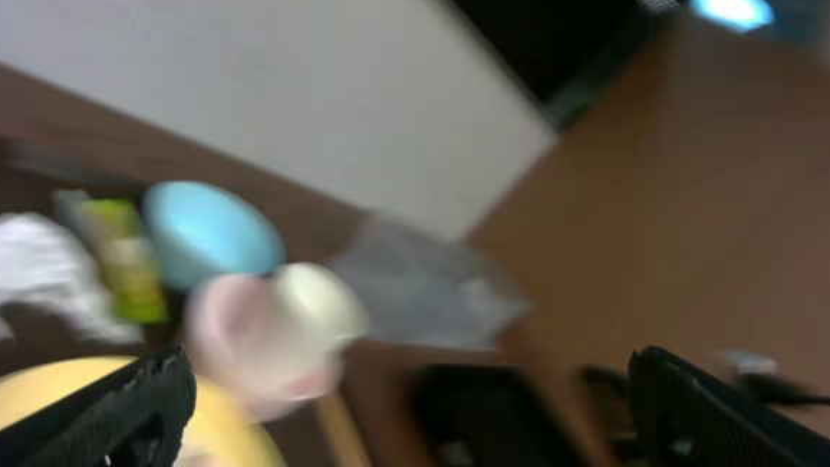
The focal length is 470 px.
**Which way should the end effector shift to line up with the light blue bowl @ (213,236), left or right? Answer in a sentence.**
For alignment with the light blue bowl, the direction of travel is left.

**How far apart are the fingertips and the white tissue? Answer in a sentence.**
The gap from the gripper tips to the white tissue is around 29.7 centimetres.

**With 60 centimetres more along my pointing direction, would I still be short of the textured dark brown tray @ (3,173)? Yes or no?**
No

**How much more forward travel do the fingers need to be level with the light blue bowl? Answer in a sentence.**
Depth-wise, along the approach, the light blue bowl lies in front of the fingers by 32.9 centimetres.

**how far to strafe and how far to raise or lower to aim at the big yellow plate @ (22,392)
Answer in a sentence.**
Lining the jaws up with the big yellow plate requires a translation of 19.5 centimetres to the left and 11.4 centimetres down.

**How deep is the big yellow plate relative to the fingertips, in the gripper's pointing direction? Answer in a sentence.**
Measured along the approach axis, the fingertips are short of the big yellow plate by 9.8 centimetres.

